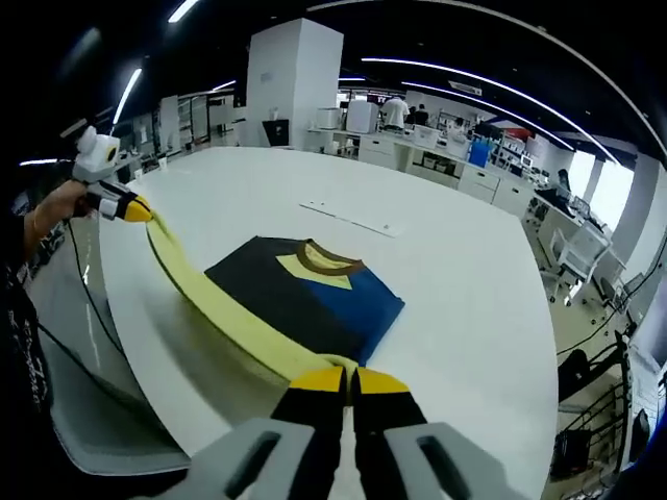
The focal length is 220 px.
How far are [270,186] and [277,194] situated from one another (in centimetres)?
8.2

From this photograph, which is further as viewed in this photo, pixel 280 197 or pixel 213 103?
pixel 213 103

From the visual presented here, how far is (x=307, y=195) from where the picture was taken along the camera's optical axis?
0.663 meters

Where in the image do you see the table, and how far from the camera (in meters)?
(469, 292), 0.391 meters

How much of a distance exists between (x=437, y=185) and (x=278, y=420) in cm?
102.9

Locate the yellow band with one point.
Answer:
(210, 297)

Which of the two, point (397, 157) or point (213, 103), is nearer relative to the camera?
point (397, 157)

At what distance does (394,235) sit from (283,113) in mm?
2317

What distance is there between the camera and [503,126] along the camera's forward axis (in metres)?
3.800

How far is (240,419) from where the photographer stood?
19.2 cm

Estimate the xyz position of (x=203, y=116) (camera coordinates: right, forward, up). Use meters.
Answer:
(-3.701, 3.861, 3.937)

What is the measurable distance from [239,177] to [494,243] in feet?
3.216

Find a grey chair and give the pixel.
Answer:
(73, 406)

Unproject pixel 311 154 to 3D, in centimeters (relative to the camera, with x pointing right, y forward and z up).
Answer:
(-18.9, 112.2, 62.9)

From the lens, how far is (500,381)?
9.52 inches

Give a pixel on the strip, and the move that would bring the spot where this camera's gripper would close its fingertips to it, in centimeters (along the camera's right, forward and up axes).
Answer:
[352, 220], offset (1.0, 43.3, 17.2)

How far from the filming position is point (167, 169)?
1.047 meters

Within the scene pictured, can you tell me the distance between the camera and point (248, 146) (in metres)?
2.425

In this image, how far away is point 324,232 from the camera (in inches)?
19.84

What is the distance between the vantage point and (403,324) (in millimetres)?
326

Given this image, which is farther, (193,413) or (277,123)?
(277,123)
